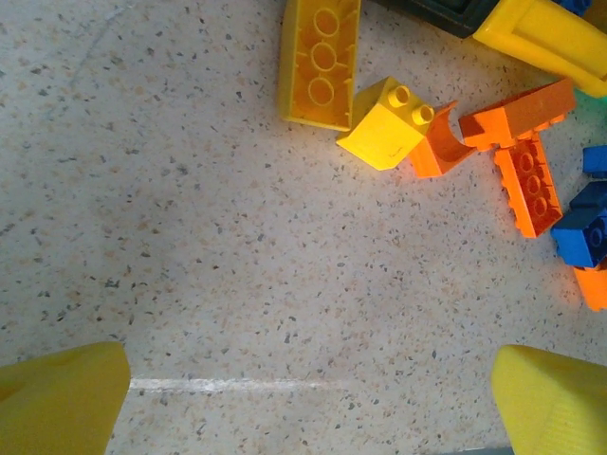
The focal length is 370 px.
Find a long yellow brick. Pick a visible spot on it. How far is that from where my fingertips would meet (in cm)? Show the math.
Where the fingertips would meet: pixel (308, 362), depth ≈ 9.3 cm
Long yellow brick: pixel (320, 61), depth ≈ 16.9 cm
Forward = object depth − fingertip depth = 16.9 − 9.3 = 7.6 cm
Right of the fingertips ≈ 0.6 cm
Down from the fingertips ≈ -11.0 cm
Total distance = √(forward² + right² + down²) = √(7.6² + 0.6² + (-11.0)²) = 13.4 cm
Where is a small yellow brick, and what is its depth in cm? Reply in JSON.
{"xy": [384, 128], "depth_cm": 17.9}
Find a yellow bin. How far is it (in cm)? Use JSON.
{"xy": [550, 38], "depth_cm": 20.1}
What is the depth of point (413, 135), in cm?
18.1
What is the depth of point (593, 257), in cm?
25.3
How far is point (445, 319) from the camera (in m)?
0.231
